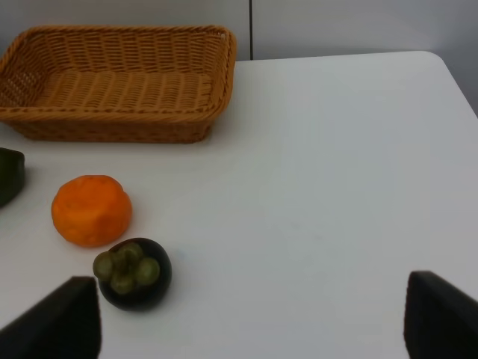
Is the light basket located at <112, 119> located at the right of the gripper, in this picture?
no
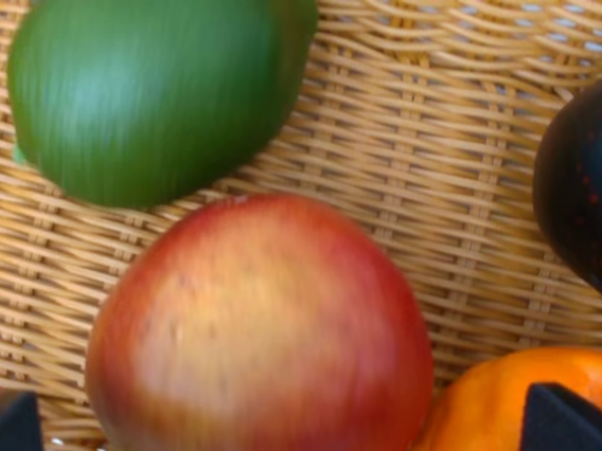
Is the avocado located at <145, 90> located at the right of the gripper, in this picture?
no
